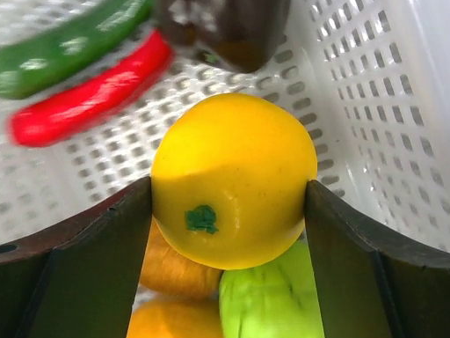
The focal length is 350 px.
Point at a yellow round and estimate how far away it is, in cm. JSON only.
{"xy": [235, 162], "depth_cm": 12.7}
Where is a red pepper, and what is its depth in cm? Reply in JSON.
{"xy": [69, 112], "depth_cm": 19.7}
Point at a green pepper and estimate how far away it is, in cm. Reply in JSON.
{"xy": [18, 69], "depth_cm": 19.1}
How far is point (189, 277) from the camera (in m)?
0.185
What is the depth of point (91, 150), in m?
0.237
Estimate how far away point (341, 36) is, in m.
0.150
